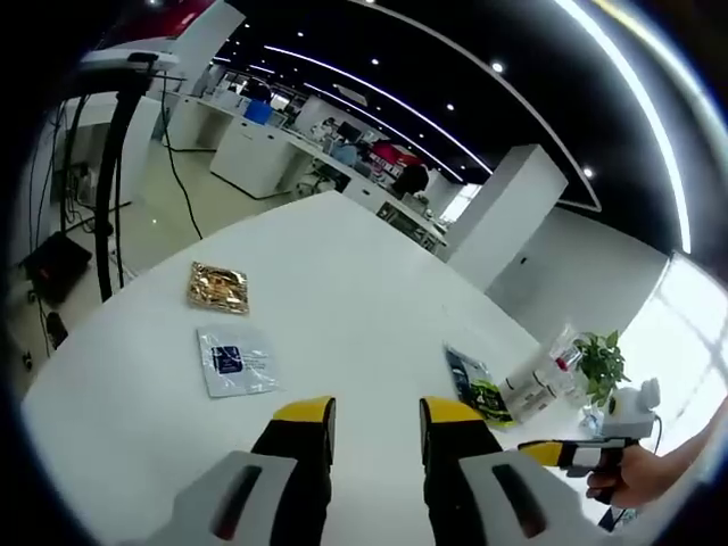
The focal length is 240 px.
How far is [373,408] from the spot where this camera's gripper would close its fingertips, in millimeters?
100

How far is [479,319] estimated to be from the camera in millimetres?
702

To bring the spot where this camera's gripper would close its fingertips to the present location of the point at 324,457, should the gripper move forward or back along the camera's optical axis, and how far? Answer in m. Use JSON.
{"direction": "back", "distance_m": 0.058}

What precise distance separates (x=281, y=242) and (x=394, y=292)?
0.224 metres

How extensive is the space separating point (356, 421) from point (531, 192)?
3.105 metres

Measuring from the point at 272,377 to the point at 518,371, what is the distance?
0.380 m

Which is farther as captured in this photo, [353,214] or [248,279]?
[353,214]

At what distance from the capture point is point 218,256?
0.760ft

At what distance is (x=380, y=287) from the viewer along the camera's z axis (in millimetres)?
435

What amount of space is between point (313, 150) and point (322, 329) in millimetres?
2628

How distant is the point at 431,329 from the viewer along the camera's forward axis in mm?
424

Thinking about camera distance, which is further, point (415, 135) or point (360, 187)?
point (415, 135)

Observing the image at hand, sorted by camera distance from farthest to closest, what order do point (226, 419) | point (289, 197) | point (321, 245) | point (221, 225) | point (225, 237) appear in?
1. point (289, 197)
2. point (221, 225)
3. point (321, 245)
4. point (225, 237)
5. point (226, 419)

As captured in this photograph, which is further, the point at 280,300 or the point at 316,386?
the point at 280,300

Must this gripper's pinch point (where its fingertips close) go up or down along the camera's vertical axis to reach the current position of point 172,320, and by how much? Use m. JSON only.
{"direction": "up", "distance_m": 0.026}

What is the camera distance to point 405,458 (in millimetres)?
172

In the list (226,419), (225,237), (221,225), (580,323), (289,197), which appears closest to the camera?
(226,419)

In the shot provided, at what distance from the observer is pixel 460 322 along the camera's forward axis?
551mm

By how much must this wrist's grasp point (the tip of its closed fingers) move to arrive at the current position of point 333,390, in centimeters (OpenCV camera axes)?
(-3.3, 3.9, 7.2)

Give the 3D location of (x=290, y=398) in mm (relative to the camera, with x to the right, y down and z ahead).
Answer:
(-65, 85, 164)

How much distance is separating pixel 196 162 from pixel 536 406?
3.475 metres

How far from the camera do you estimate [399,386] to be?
0.830 feet

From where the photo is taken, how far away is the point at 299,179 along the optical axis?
305.7 centimetres

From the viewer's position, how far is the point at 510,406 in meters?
0.323

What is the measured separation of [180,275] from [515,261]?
4081 mm

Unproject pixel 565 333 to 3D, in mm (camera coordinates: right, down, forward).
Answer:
(313, 74, 297)

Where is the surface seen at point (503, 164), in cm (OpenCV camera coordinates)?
(172.6, -167.2, 257.9)
